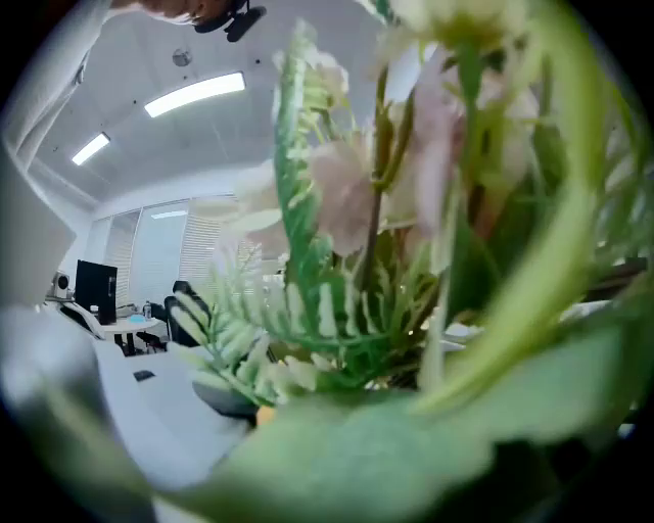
Input: Report the depth value at the spot at pixel (198, 190).
Output: 1.65 m
Input: camera to the spot at pixel (259, 152) distance pls
Output: 1.88 m
